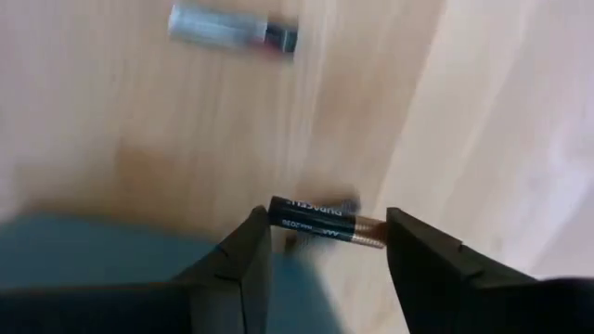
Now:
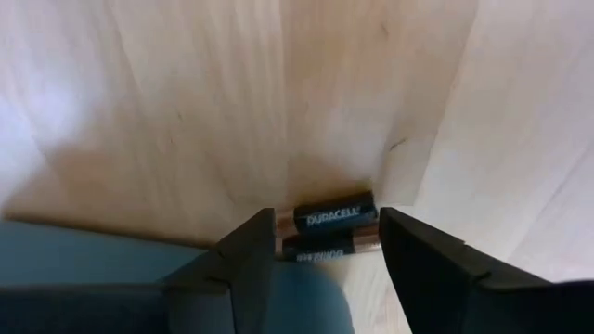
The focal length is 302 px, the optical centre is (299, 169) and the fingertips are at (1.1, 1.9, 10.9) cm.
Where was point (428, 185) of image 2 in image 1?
[387, 184]
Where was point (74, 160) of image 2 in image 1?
[136, 159]
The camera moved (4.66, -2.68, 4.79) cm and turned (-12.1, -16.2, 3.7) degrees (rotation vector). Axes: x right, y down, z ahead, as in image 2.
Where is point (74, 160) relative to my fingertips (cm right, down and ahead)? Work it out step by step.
In image 1: (136, 159)
Lens distortion: small
Corrected for the turn = (136, 159) rotated by (12.1, 16.2, -3.7) degrees = (229, 105)
Parallax in x = 229 − 74 = 155 px
Pixels from centre = 229 − 299 = -70 px
Depth = (focal length × move right − pixels from centre × move ahead) / parallax = (302 × 4.66 − (-70) × 4.79) / 155 = (1407.32 − (-335.3)) / 155 = 1742.62 / 155 = 11.2 cm
Right of the camera ≈ -8.5 cm
Down from the camera ≈ -0.3 cm
From the fingertips = (right, down, depth) − fingertips = (-8.5, -0.3, 11.2) − (1.1, 1.9, 10.9) = (-9.6, -2.2, 0.3) cm
If I closed now, would that point be between the fingertips? no
